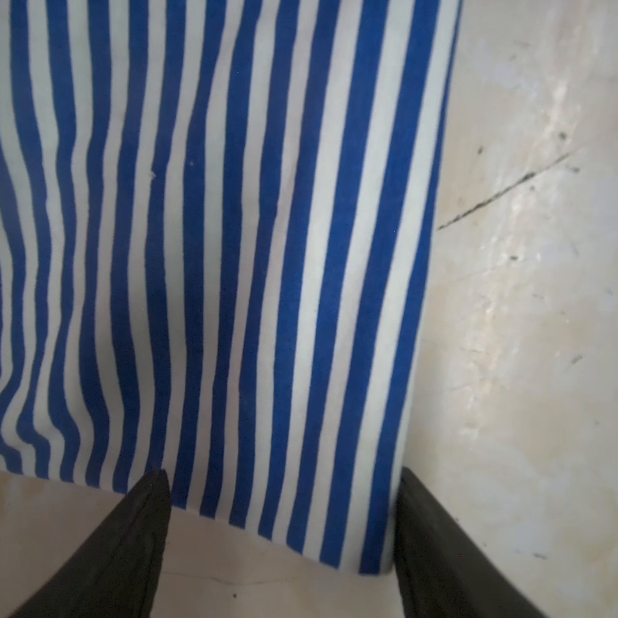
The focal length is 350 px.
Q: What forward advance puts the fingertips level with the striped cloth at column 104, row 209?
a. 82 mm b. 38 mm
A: b
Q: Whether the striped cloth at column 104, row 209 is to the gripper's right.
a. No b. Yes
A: a
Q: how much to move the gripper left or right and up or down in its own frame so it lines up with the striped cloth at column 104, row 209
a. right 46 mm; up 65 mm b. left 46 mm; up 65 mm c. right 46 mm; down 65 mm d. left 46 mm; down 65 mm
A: b
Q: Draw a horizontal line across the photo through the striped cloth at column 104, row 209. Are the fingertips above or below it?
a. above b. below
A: b
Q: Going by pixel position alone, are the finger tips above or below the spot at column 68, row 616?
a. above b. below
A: a
